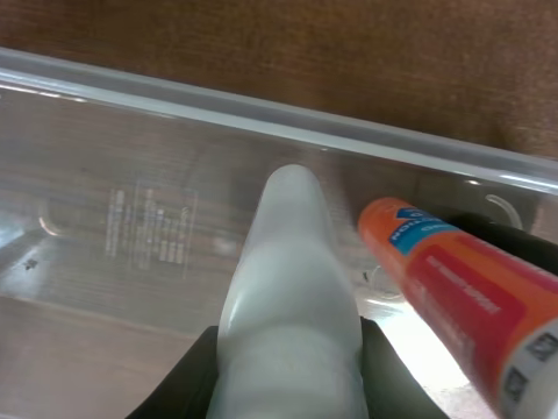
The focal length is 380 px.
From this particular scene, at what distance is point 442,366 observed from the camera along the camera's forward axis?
0.20 m

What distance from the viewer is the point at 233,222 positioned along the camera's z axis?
0.19 metres

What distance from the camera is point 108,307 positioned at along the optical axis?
200mm

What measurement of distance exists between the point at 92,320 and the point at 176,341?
47mm

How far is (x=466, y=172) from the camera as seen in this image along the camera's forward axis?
0.18m

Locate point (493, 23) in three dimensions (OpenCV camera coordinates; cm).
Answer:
(9.4, -8.1, 16.5)

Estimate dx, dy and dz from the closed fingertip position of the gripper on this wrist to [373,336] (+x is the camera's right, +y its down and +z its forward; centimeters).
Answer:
(2.4, -0.6, -1.0)

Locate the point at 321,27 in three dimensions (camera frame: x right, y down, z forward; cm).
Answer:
(1.9, -8.1, 16.7)

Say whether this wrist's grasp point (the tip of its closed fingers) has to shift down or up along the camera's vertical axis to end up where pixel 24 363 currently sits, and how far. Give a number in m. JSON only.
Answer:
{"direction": "down", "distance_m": 0.053}

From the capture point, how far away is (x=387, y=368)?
0.233ft

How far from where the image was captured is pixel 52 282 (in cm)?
19.7

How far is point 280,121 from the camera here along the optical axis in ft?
0.58

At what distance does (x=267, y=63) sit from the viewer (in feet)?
0.56

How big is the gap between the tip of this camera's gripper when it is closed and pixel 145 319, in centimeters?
12.9

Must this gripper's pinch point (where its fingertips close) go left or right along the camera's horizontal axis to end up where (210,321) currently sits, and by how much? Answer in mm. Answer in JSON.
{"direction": "left", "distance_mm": 34}

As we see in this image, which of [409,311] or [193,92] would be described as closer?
[193,92]

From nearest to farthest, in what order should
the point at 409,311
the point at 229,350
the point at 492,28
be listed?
1. the point at 229,350
2. the point at 492,28
3. the point at 409,311

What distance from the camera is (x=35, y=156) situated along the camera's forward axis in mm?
181

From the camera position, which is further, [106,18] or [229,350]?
[106,18]

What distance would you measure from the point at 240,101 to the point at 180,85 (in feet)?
0.09

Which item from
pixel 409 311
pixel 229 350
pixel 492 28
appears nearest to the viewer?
pixel 229 350

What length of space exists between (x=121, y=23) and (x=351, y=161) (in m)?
0.12

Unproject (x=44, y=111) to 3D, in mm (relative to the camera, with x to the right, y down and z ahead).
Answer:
(-112, -47, 176)

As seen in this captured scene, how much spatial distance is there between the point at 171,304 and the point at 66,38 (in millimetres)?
138

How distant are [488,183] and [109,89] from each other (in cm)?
18.4

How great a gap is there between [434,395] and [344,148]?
0.14 metres

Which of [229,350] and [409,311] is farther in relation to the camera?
[409,311]
